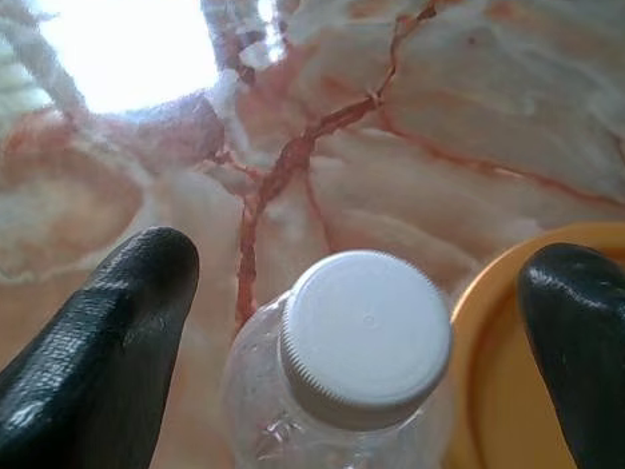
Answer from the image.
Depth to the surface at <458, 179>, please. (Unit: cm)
The surface at <458, 179> sits 25.4cm from the camera.
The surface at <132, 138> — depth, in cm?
From the viewpoint of this photo, the surface at <132, 138> is 27.5cm away.
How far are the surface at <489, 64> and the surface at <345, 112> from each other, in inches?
Between the surface at <489, 64> and the surface at <345, 112>, the distance is 3.4in.
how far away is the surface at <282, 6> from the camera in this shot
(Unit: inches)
The distance from the camera to the surface at <282, 6> is 12.8in.
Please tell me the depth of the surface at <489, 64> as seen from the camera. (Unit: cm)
The depth of the surface at <489, 64> is 29.1cm.
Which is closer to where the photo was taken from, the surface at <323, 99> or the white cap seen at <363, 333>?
Of the surface at <323, 99> and the white cap seen at <363, 333>, the shallower in depth is the white cap seen at <363, 333>.
